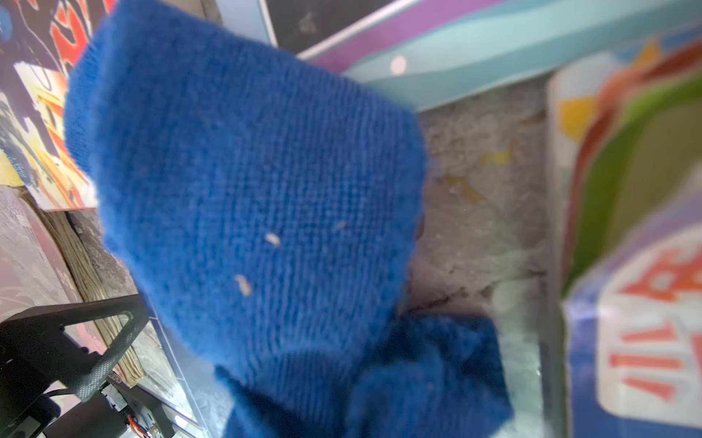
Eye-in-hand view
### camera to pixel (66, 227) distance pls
approx. 21.8 cm

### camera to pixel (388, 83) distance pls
approx. 6.3 cm

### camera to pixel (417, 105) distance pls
approx. 6.2 cm

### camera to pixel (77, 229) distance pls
approx. 22.1 cm

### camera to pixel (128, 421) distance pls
approx. 31.0 cm

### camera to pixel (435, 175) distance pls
approx. 7.1 cm

